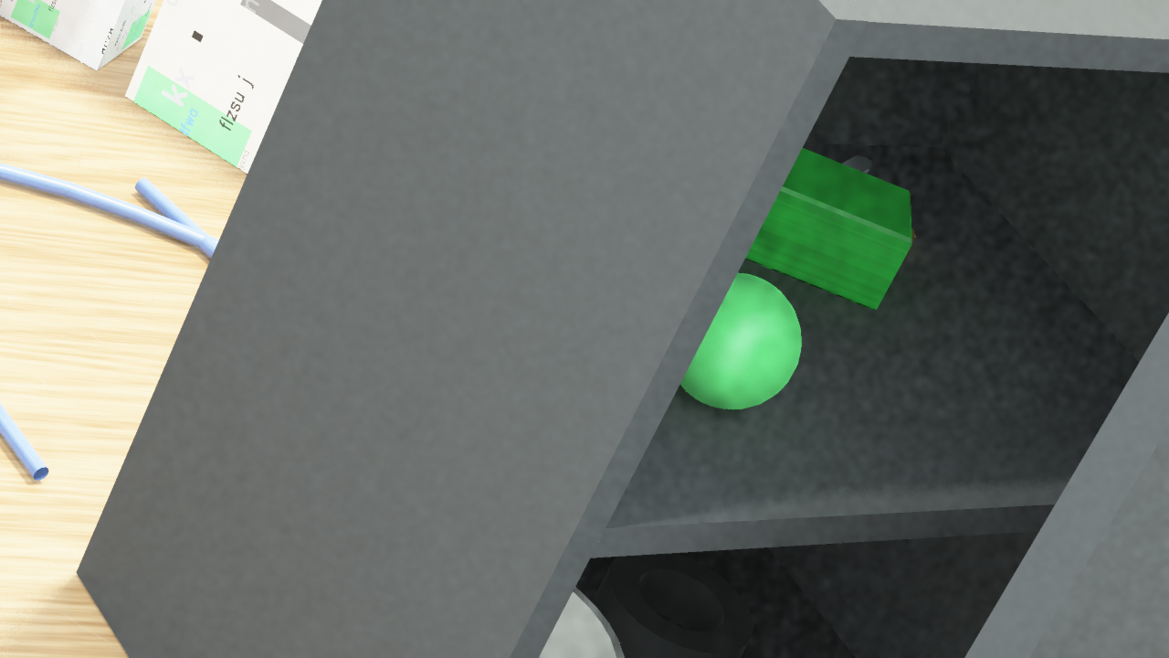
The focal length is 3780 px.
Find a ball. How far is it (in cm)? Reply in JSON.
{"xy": [746, 347], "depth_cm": 108.1}
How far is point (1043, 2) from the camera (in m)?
1.004
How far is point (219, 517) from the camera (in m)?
1.157
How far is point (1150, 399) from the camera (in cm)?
90.3
